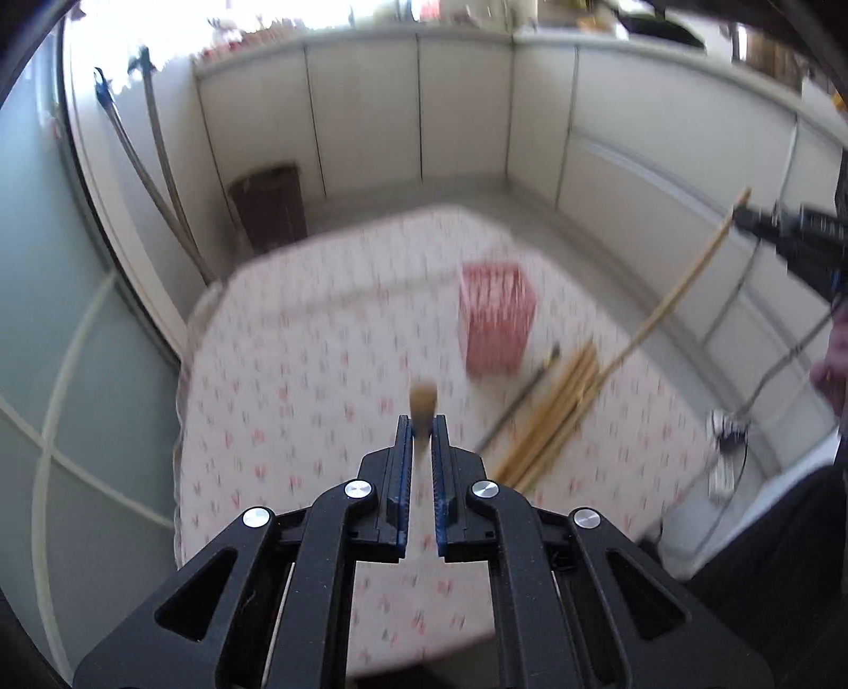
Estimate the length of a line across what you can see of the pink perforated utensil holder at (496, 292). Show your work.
Actual size ≈ 12.4 cm
Edges: (497, 262), (497, 371)
Apparent size = 371 - 262 = 109 px
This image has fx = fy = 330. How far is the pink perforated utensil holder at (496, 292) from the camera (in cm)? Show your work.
Depth = focal length × actual size / apparent size = 330 × 12.4 / 109 = 37.5 cm
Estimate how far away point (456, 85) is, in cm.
96.0
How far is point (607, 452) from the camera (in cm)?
30.9
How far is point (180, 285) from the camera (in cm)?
58.2
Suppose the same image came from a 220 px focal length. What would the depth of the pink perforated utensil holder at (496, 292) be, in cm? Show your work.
Depth = focal length × actual size / apparent size = 220 × 12.4 / 109 = 25.0 cm
